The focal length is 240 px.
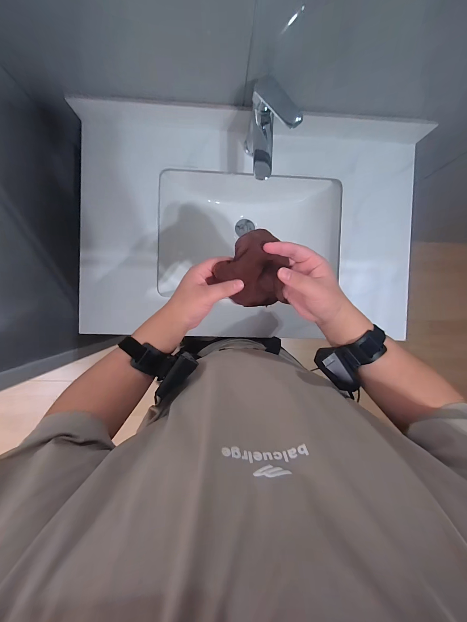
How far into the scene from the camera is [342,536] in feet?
0.528

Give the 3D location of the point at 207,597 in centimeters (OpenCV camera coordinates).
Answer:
(-1.4, 16.0, 13.3)

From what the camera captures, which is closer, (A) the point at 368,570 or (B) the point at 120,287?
(A) the point at 368,570

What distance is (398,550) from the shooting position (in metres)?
0.153

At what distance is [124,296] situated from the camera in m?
0.553

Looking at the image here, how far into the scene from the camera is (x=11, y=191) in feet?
1.533

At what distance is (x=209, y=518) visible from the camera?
0.551 ft

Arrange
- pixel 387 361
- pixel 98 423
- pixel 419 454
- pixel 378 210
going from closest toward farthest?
pixel 419 454 → pixel 98 423 → pixel 387 361 → pixel 378 210

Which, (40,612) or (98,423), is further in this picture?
(98,423)

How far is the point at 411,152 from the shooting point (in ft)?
1.883

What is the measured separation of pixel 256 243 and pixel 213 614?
321 millimetres

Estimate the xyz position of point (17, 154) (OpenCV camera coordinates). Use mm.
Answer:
(-426, -310, 472)

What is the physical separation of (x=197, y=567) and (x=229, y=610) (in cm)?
2.5

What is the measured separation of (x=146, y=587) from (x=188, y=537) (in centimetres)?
3.0

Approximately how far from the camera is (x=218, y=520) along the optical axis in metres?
0.168

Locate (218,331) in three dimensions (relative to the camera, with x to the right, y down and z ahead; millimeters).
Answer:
(-38, 50, 587)

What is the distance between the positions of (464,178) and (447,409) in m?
1.720

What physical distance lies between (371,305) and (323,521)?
0.544m

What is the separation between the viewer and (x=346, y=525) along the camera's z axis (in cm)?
16.7

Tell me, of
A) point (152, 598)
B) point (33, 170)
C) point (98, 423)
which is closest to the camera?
point (152, 598)

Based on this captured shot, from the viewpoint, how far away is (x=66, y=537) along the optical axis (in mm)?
169

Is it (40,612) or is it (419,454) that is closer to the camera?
(40,612)

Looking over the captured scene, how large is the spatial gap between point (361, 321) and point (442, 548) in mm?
233
